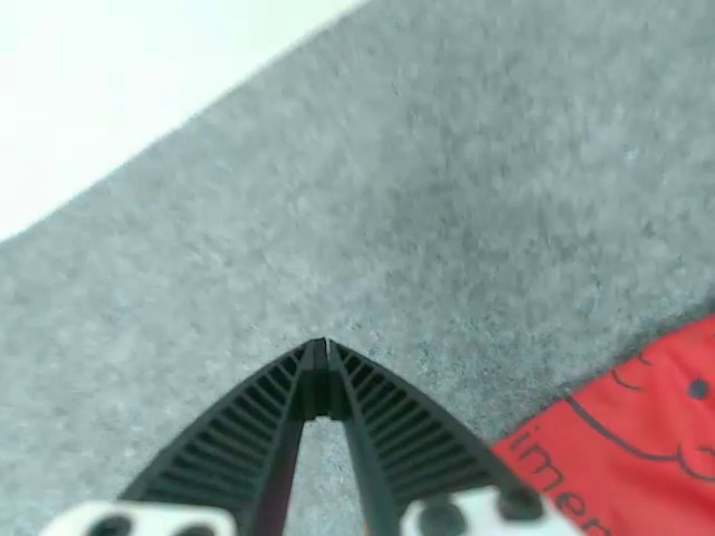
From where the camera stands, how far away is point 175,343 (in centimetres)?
28.1

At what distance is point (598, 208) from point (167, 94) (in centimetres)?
25.7

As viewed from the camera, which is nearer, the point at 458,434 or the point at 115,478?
the point at 458,434

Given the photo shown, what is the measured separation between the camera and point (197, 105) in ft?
1.028

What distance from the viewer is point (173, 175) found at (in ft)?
1.007

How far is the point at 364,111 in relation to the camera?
288 mm

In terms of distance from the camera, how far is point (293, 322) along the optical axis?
27.0 cm

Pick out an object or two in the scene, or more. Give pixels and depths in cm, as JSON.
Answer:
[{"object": "red shirt", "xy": [647, 448], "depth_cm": 21.8}, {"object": "bare grey felt table", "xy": [446, 201], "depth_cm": 26.8}]

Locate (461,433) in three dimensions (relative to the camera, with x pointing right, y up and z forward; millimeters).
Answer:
(20, -30, 94)

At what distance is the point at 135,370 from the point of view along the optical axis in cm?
28.2

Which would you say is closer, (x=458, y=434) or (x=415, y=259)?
(x=458, y=434)

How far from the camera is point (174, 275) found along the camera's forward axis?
0.291 meters

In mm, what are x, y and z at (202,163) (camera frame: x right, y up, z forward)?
(-92, 64, 304)

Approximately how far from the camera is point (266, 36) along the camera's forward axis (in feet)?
1.010

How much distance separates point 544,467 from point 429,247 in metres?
0.116

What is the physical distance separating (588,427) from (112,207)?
0.289 meters

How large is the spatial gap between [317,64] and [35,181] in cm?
19.6

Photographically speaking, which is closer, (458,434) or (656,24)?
(458,434)
